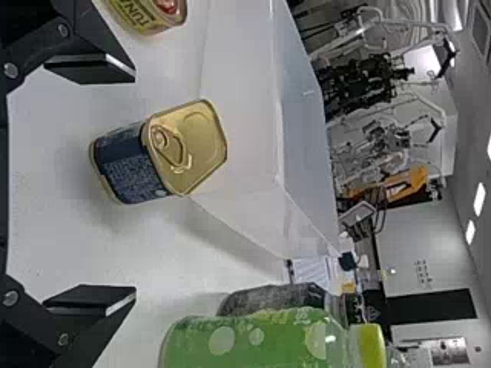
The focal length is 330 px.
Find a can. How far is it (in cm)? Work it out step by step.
Pixel: (154, 158)
Opposite edges: (147, 120), (177, 194)
Size in the image = √((177 − 147)² + (194 − 120)²) = 80 px
Actual size ≈ 4.9 cm
Depth = focal length × actual size / size in the image = 330 × 4.9 / 80 = 20.2 cm
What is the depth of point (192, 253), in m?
0.29
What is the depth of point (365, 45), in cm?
345.3
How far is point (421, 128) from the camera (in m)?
3.95
